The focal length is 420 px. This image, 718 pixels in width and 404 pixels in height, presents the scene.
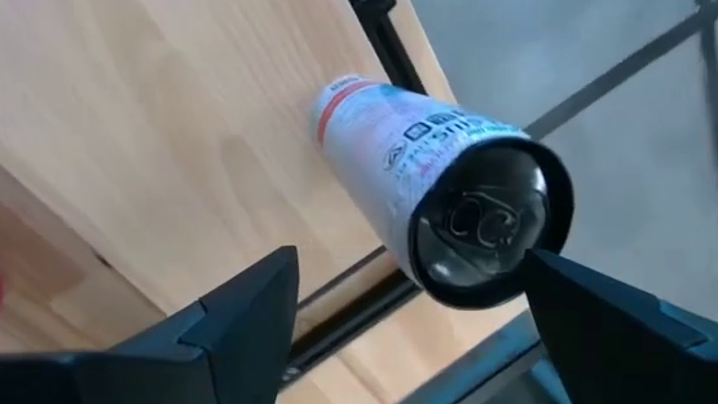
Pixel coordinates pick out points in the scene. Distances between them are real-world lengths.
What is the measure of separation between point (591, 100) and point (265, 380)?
1.549 meters

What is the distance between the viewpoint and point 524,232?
125 millimetres

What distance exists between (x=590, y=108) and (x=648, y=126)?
11.93 inches

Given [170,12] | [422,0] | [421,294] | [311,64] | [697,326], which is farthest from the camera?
[422,0]

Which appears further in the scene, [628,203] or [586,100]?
[628,203]

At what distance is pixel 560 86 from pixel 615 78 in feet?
0.721

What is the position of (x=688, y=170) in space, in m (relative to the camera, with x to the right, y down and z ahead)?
(1.341, -0.128, 1.620)

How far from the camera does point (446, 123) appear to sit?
128mm

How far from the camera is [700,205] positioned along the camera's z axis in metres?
1.713

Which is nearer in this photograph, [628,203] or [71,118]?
[71,118]

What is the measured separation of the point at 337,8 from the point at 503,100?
3.835 feet

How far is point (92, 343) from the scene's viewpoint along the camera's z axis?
12.25 inches

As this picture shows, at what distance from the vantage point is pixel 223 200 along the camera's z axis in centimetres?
25.3

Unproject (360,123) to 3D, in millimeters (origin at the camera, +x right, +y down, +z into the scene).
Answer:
(1, -32, 169)

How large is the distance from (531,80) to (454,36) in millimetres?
304

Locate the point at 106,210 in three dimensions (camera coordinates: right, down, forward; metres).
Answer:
(-0.139, 0.005, 0.239)

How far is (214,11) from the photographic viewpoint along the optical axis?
0.216 m

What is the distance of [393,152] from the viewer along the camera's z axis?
136 mm

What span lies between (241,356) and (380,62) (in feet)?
0.758

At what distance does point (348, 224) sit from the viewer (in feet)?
0.915

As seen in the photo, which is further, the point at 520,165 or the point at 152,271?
the point at 152,271

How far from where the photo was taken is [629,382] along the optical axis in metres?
0.067

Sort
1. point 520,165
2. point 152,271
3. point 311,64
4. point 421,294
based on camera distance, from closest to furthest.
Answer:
point 520,165, point 311,64, point 152,271, point 421,294
